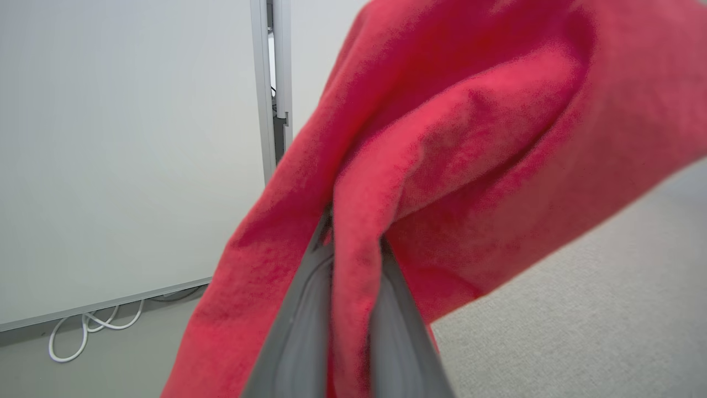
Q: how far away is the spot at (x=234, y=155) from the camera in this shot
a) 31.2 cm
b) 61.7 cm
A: b
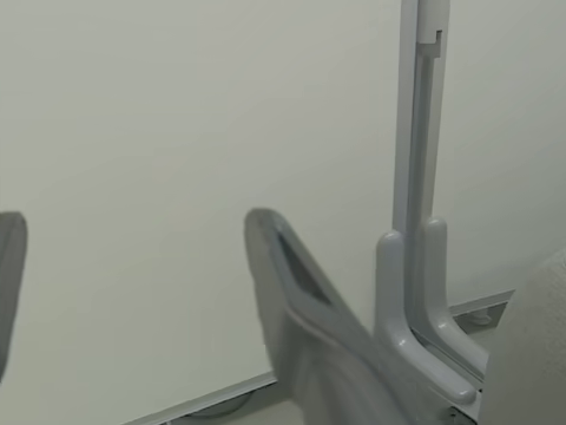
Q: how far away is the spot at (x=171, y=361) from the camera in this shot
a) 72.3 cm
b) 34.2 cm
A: a
